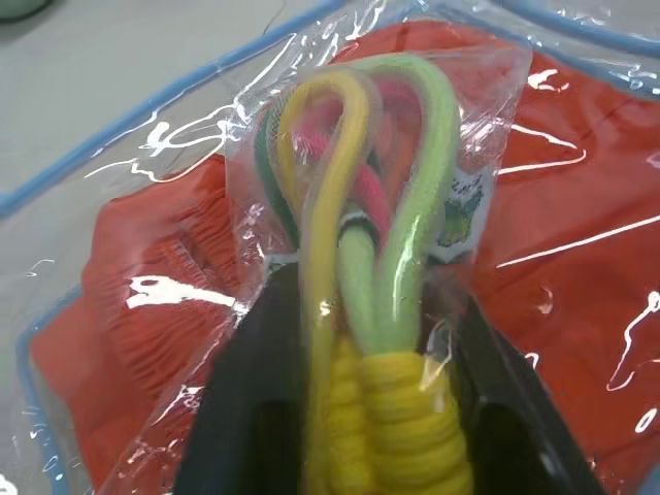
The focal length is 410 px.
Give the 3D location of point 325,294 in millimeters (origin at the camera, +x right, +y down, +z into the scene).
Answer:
(-1, 7, 66)

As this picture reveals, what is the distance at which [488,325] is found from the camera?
65 millimetres

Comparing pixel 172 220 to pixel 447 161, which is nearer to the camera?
pixel 447 161

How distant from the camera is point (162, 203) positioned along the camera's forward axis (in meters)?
0.124

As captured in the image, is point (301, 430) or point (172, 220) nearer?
point (301, 430)

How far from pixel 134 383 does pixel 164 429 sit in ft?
0.053

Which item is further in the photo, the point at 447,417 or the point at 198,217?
the point at 198,217

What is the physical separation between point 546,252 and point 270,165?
0.066 meters

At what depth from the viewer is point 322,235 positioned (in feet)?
0.226

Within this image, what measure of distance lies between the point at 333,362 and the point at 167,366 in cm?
5.0

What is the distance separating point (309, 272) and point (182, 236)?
62 mm

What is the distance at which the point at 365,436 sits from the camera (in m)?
0.061

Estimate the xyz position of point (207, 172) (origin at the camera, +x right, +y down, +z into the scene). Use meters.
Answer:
(-0.038, -0.024, 0.125)

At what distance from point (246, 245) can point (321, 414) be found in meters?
0.043

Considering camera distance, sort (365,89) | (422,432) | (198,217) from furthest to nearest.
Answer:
(198,217), (365,89), (422,432)

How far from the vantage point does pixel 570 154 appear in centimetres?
10.4

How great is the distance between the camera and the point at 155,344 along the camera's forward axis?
0.321 ft

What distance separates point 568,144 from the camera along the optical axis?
105mm

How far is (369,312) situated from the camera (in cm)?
6.3

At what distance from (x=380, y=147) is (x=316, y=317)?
0.034 m

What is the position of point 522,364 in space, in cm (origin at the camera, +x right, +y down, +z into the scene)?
(2.9, 1.8, 6.1)

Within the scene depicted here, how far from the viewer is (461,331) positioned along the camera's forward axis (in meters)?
0.064

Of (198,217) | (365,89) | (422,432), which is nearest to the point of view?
(422,432)
